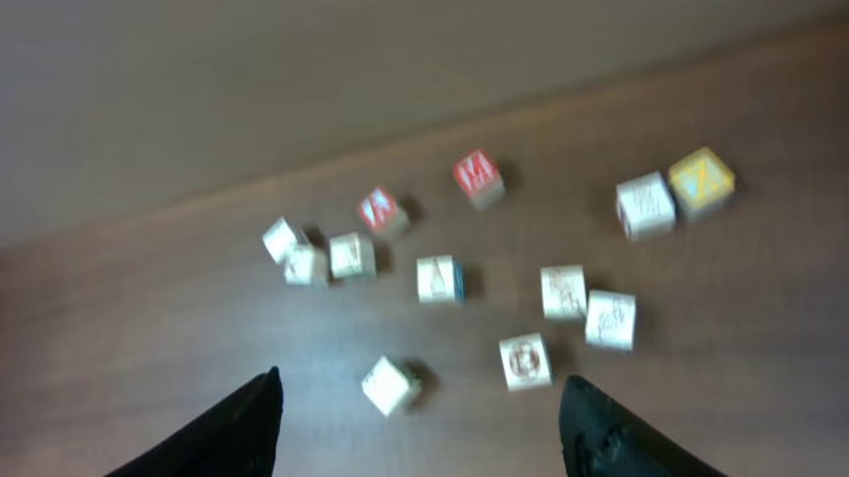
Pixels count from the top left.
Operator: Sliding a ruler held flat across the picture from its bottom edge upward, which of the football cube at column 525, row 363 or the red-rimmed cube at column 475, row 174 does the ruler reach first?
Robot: the football cube
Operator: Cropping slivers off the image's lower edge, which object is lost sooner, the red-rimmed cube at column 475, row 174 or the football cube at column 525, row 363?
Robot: the football cube
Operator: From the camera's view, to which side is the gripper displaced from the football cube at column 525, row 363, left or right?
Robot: left
